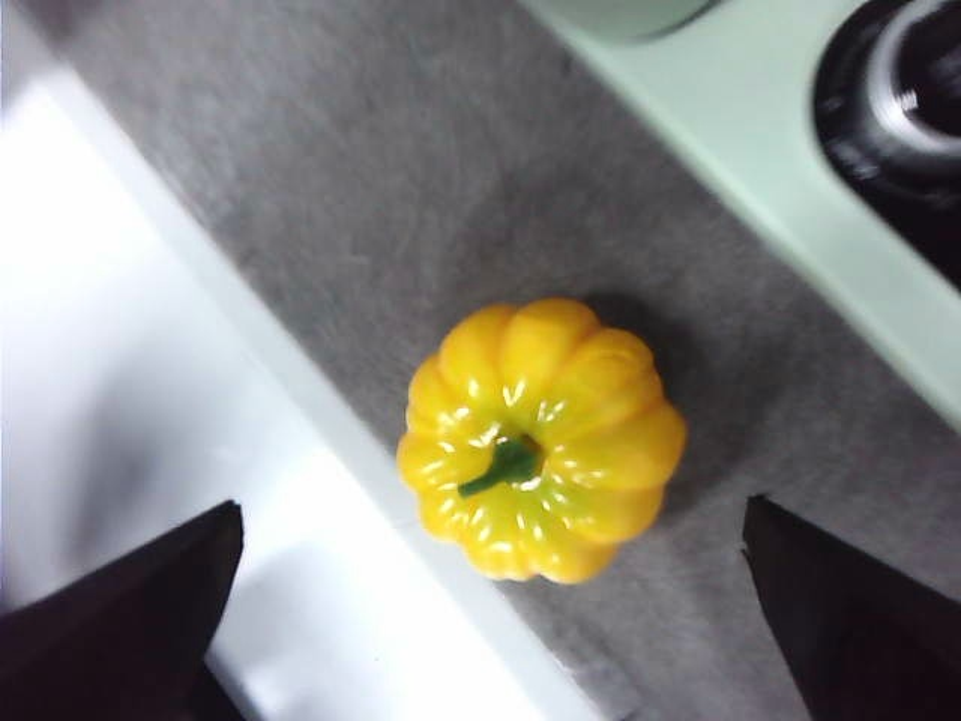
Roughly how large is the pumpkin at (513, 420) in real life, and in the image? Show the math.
Real span ≈ 7.9 cm
Edges: (430, 356), (651, 525)
Span in pixels = √((651 − 430)² + (525 − 356)²) = 278 px
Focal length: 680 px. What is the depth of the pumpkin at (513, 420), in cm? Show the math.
Distance = focal length × real span / span in pixels = 680 × 7.9 / 278 = 19.3 cm
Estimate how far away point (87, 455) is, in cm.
30.6
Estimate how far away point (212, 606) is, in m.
0.112
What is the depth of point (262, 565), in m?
0.275
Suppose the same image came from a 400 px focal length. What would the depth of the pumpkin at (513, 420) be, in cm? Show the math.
Distance = focal length × real span / span in pixels = 400 × 7.9 / 278 = 11.4 cm
